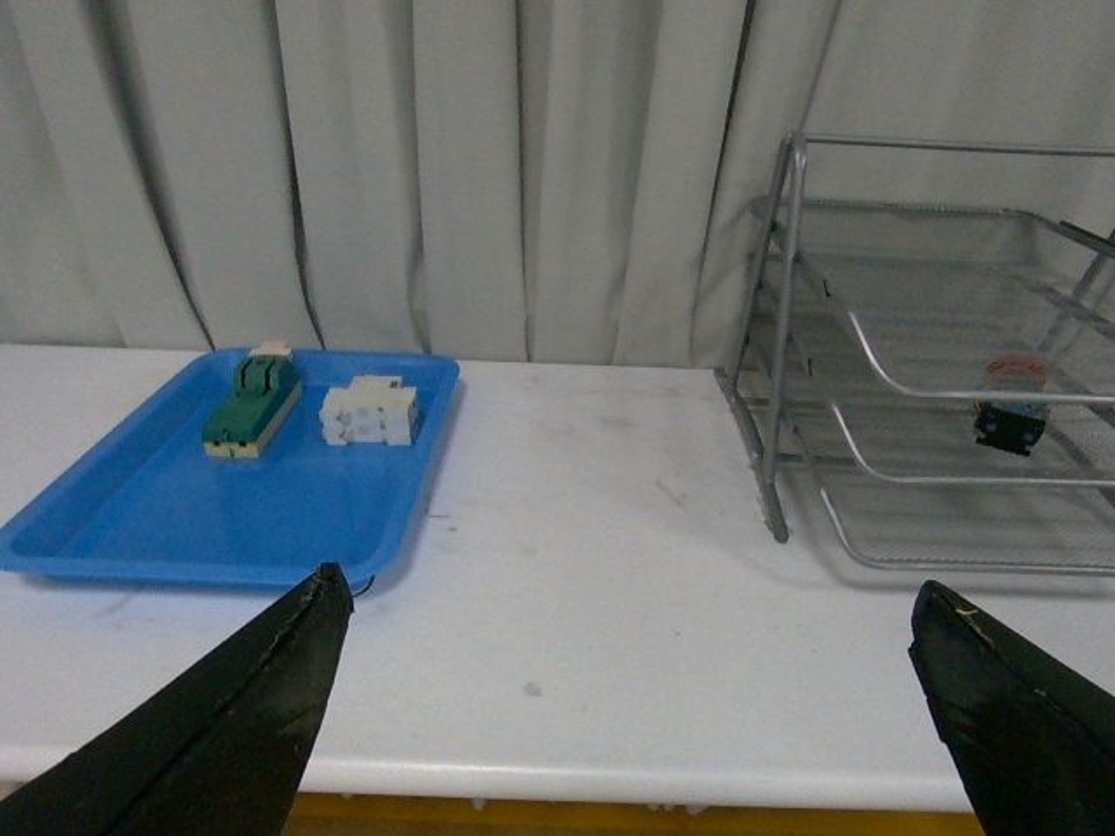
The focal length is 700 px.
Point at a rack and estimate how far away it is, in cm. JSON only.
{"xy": [776, 457], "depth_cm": 55.4}
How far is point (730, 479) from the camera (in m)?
0.58
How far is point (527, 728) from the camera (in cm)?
37.3
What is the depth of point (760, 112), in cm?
59.7
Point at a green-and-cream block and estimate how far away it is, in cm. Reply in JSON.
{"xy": [250, 406], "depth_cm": 59.8}
